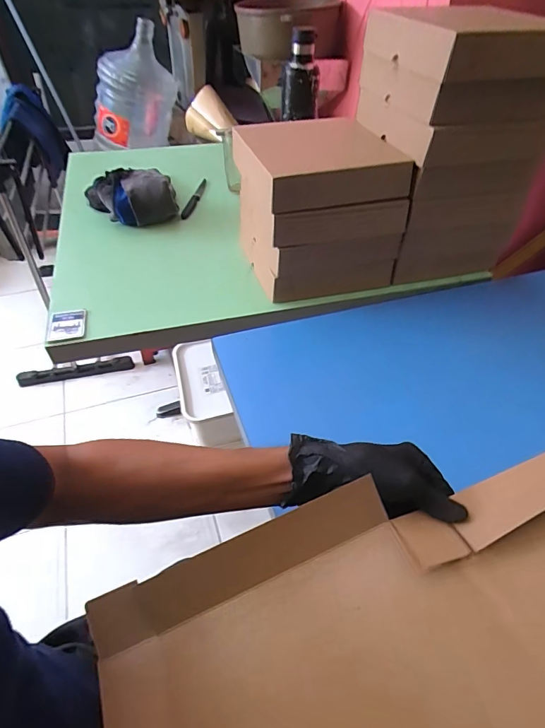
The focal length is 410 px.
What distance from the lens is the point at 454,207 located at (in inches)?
25.43

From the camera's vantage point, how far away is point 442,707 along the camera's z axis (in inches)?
11.36

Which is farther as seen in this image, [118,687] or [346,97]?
[346,97]

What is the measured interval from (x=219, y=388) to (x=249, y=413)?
15.87 inches

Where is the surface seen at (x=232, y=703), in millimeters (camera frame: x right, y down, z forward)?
(-30, 256, 310)

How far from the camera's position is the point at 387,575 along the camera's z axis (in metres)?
0.337

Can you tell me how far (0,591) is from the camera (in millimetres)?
753

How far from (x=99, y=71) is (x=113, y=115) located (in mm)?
137

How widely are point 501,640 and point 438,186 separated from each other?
0.581 meters

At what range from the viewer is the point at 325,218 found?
631mm

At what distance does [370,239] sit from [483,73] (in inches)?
9.68

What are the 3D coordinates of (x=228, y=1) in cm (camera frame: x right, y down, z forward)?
(-14.2, -116.6, 132.4)

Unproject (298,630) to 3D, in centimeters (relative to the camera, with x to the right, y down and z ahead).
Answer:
(2.1, 21.5, 33.2)

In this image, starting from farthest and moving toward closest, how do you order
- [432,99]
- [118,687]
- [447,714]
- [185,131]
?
1. [185,131]
2. [432,99]
3. [118,687]
4. [447,714]

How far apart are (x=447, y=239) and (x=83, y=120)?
244.6 cm

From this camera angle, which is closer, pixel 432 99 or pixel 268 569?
pixel 268 569

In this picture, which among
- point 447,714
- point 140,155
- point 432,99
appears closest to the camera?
point 447,714

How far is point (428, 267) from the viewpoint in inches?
29.66

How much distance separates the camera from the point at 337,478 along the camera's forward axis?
0.365 m

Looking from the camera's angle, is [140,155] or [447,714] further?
[140,155]

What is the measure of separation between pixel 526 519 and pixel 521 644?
9.2 cm

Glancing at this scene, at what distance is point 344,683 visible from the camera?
30.9 centimetres

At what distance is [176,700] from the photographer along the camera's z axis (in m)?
0.312
